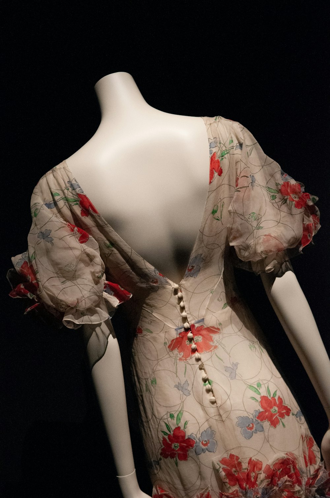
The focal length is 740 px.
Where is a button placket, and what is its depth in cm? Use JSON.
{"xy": [191, 339], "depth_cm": 123.2}
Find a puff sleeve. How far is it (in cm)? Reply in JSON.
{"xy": [267, 212], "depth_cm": 124.4}
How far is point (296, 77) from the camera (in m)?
1.58
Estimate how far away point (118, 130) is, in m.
1.26
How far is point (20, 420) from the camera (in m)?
1.70
